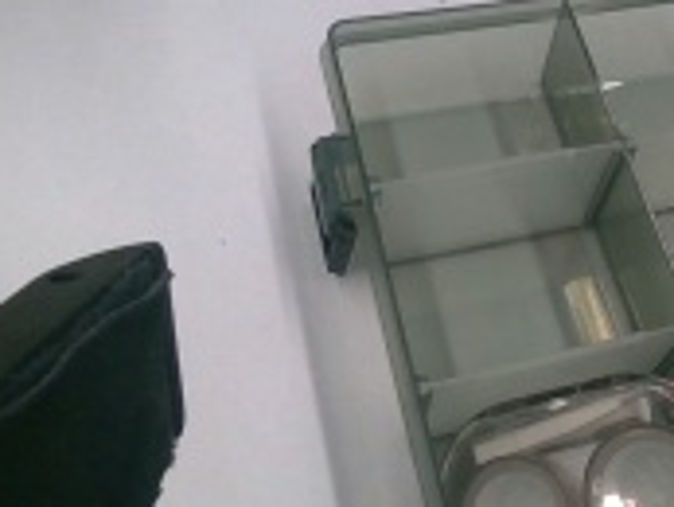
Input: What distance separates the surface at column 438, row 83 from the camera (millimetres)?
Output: Roughly 238 mm
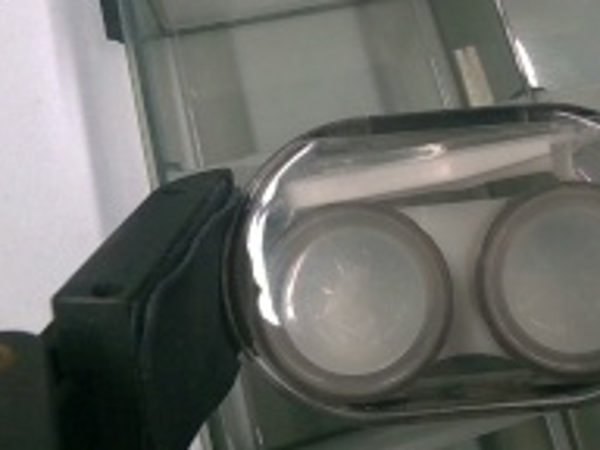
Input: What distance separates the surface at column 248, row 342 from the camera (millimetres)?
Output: Roughly 81 mm
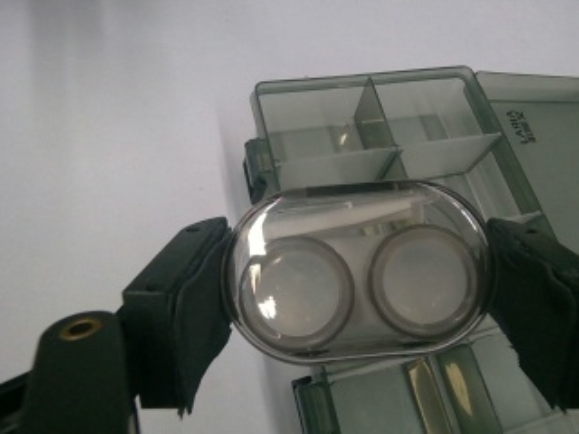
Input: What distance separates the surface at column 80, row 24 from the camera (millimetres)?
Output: Roughly 262 mm
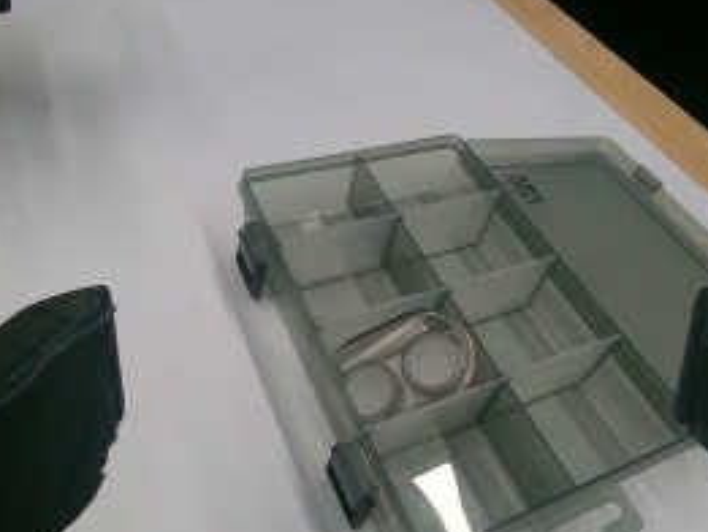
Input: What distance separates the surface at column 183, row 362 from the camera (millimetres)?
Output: Roughly 267 mm
